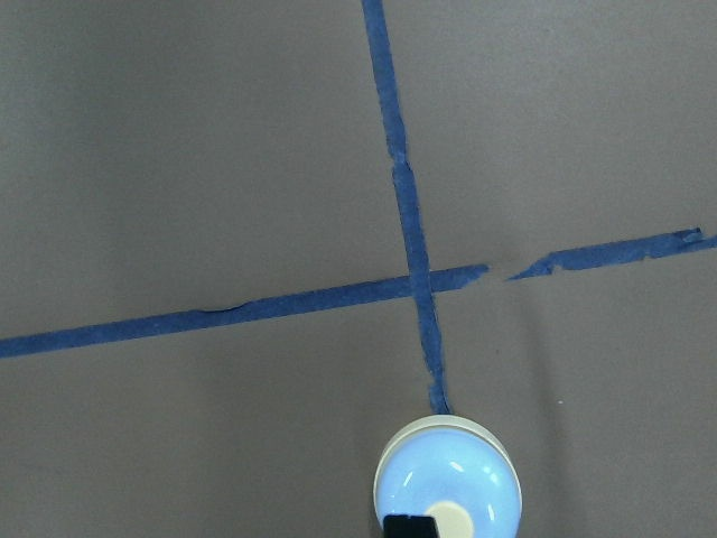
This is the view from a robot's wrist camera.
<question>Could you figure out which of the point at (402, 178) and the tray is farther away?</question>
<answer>No tray in view, so I can't say.</answer>
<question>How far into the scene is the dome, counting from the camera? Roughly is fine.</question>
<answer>~20 cm</answer>
